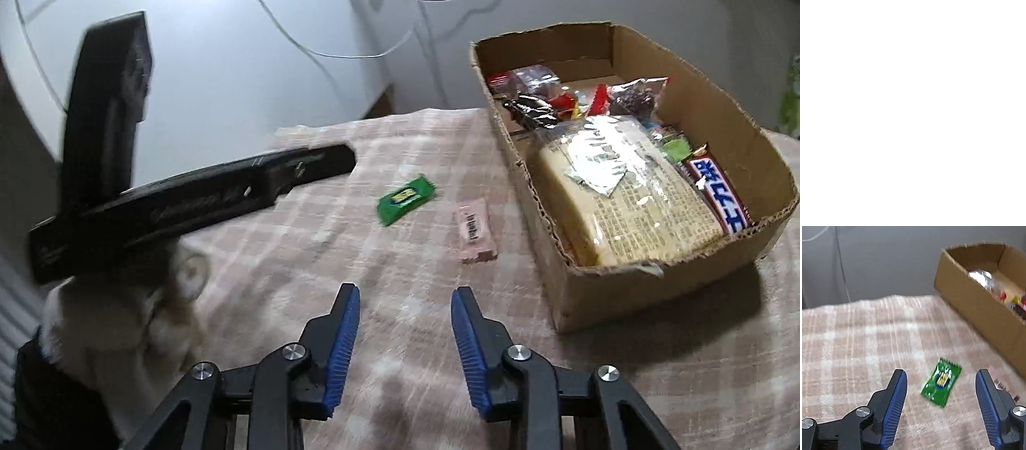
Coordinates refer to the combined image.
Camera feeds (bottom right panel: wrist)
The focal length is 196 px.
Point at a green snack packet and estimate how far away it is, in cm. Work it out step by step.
Location: (942, 383)
Edges: (930, 376), (952, 387)
Apparent size = sqrt((952 - 930)^2 + (387 - 376)^2) = 25 px
Actual size ≈ 2.3 cm
Depth = focal length * actual size / apparent size = 196 * 2.3 / 25 = 18.0 cm
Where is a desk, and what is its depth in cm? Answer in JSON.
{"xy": [817, 354], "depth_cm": 17.3}
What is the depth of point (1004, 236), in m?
0.701
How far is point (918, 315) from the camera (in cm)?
24.3
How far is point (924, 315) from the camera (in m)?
0.246
